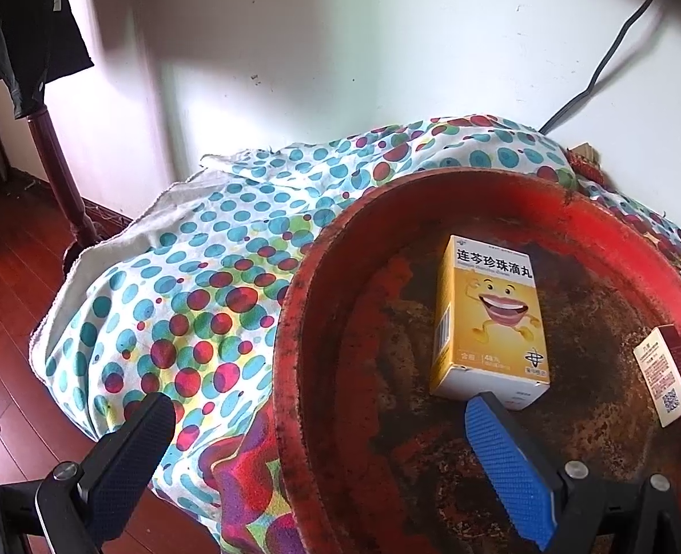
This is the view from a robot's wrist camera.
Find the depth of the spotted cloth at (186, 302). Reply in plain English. The depth at the spotted cloth at (186, 302) is 30 centimeters.
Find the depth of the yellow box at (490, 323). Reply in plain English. The depth at the yellow box at (490, 323) is 15 centimeters.
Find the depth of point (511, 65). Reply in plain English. The depth at point (511, 65) is 35 centimeters.
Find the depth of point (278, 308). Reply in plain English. The depth at point (278, 308) is 31 centimeters.
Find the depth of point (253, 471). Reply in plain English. The depth at point (253, 471) is 13 centimeters.
